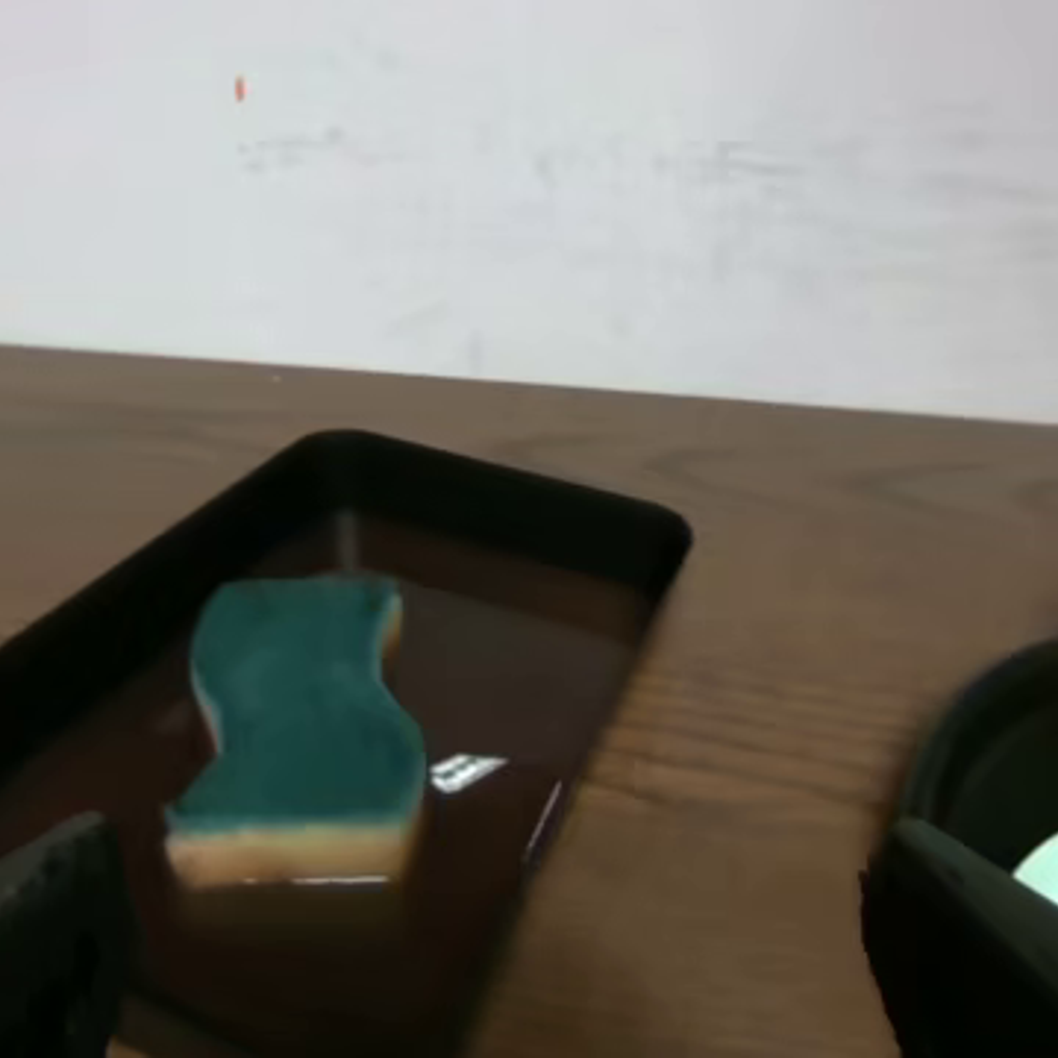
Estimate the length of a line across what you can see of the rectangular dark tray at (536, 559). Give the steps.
Actual size: about 18.3 cm
Edges: (51, 611), (546, 843)
Size in pixels = sqrt((546 - 51)^2 + (843 - 611)^2) = 547 px
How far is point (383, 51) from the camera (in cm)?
52.2
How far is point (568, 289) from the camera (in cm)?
58.2
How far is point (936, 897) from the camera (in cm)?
8.2
